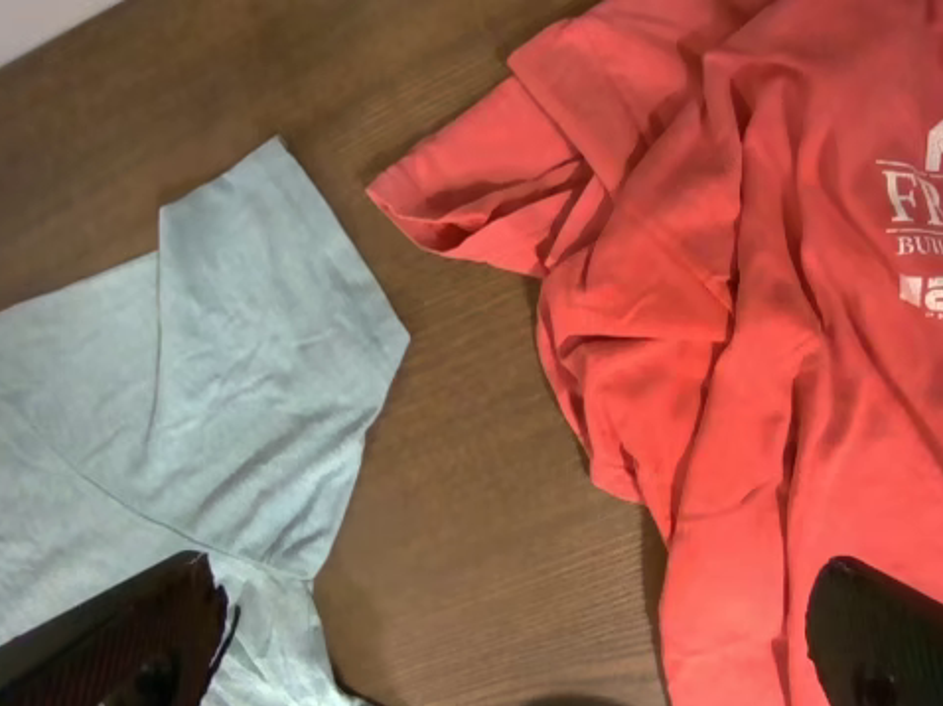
**How should I move — left/right, up/down — so the gripper aims at the red T-shirt @ (809,188)?
[1] 0.123 meters right / 0.023 meters down [2] 0.123 meters left / 0.023 meters up [3] 0.123 meters left / 0.023 meters down [4] 0.123 meters right / 0.023 meters up**
4

**Estimate the distance between the camera and the red T-shirt @ (809,188).
[1] 0.507 meters [2] 0.266 meters**
2

